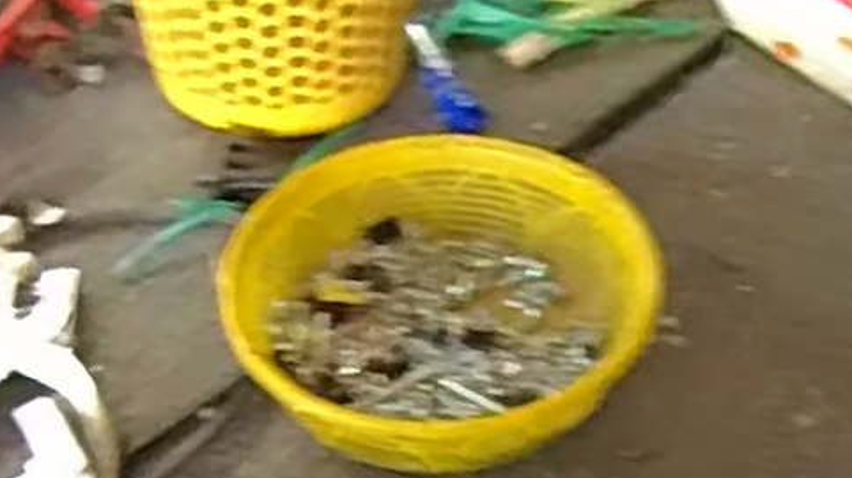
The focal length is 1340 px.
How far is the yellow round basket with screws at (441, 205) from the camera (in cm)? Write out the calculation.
Edges: (217, 297), (665, 297)
Actual size ~ 21.1 cm
Size in pixels = 665 - 217 = 448 px
Depth = focal length * actual size / size in pixels = 1340 * 21.1 / 448 = 63.1 cm
